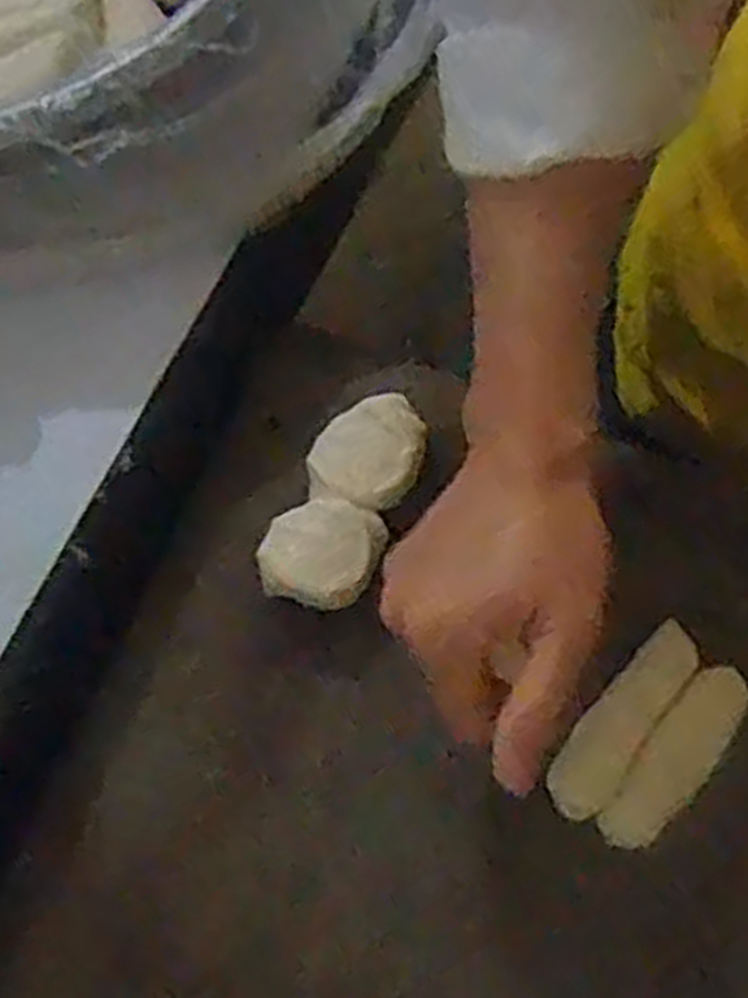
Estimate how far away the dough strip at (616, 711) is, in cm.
54.7
